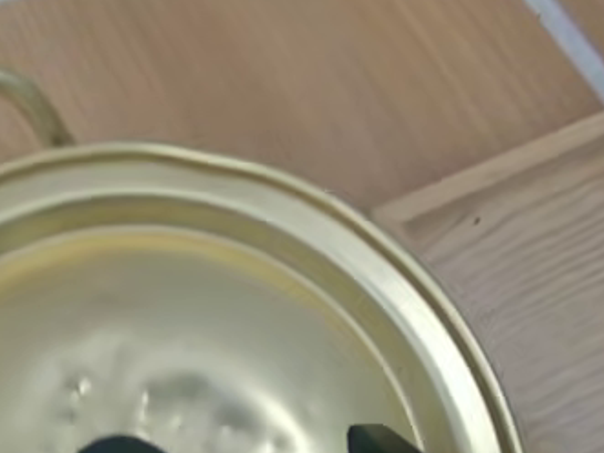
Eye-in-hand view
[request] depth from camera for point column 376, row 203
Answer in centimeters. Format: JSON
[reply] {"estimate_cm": 26.7}
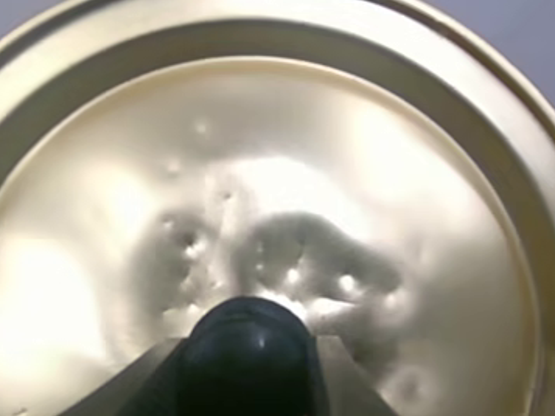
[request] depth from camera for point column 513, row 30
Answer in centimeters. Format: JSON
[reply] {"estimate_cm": 24.5}
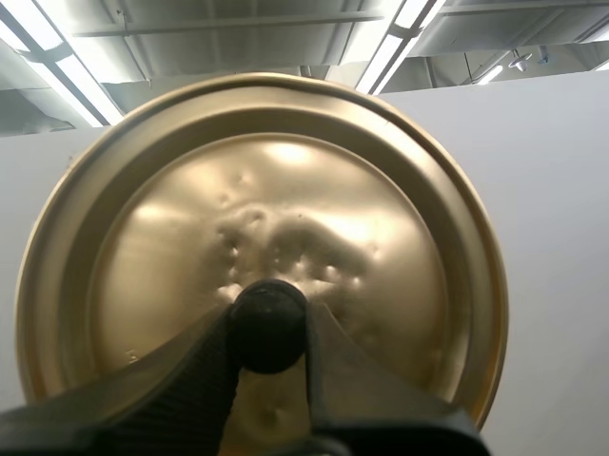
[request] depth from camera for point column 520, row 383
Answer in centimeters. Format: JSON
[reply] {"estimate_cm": 44.9}
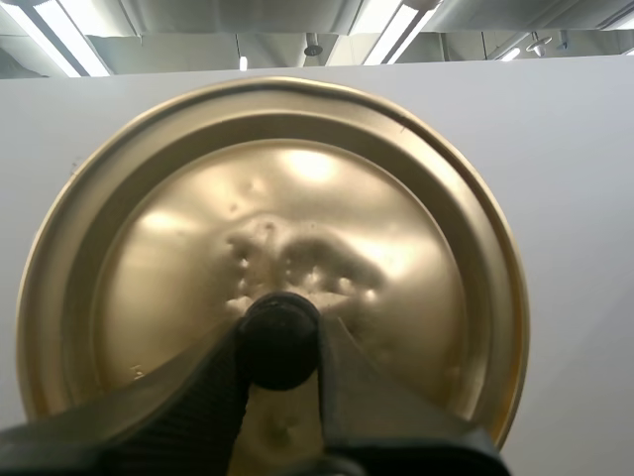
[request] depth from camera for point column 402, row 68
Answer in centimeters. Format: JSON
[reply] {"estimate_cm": 45.1}
